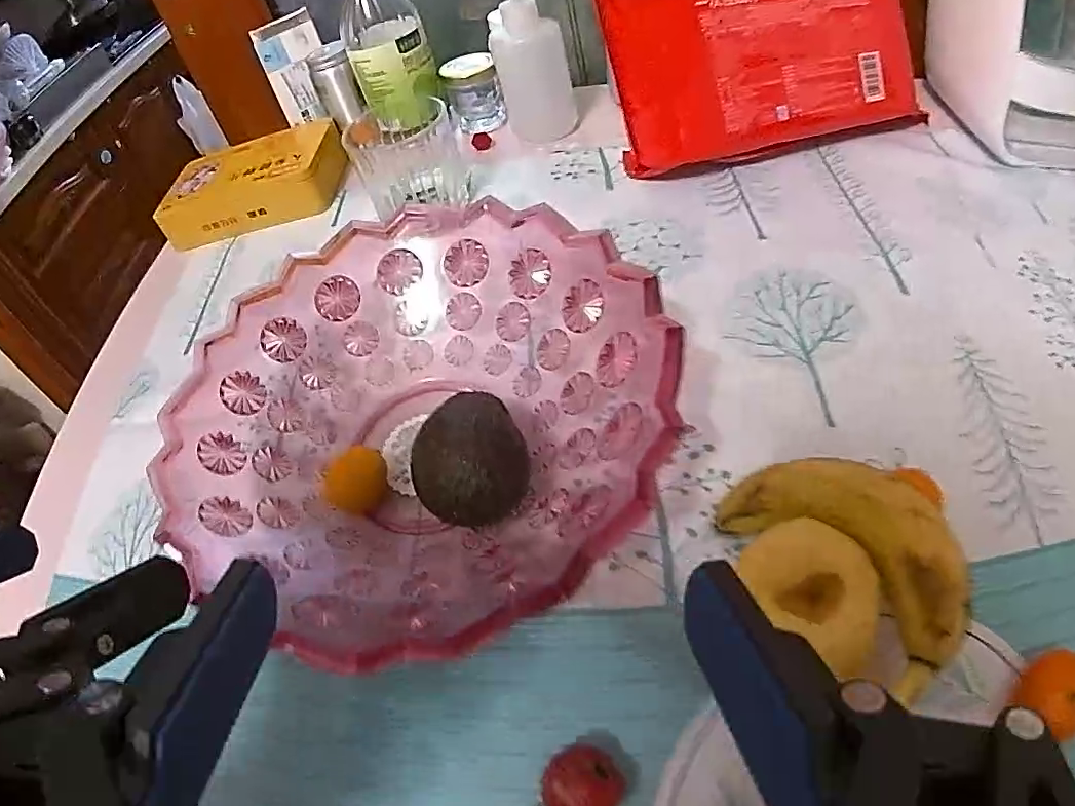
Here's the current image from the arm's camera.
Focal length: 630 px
Operator: From the camera's view, is it untrue that the small red fruit at (583, 782) is not to the left of the small orange fruit at (355, 480)?
(A) yes
(B) no
Robot: (B) no
Operator: Poking the yellow apple so it moves toward the image's vertical centre line: right or left side?
(A) left
(B) right
Robot: (B) right
Operator: If a scanner swept across the photo starting from its right edge, which would it reach first, the small orange fruit at (355, 480) or the small red fruit at (583, 782)?
(A) the small red fruit
(B) the small orange fruit
Robot: (A) the small red fruit
Operator: If you removed whichever of the dark avocado or the yellow apple is further right in the image, which would remain?
(A) the yellow apple
(B) the dark avocado
Robot: (B) the dark avocado
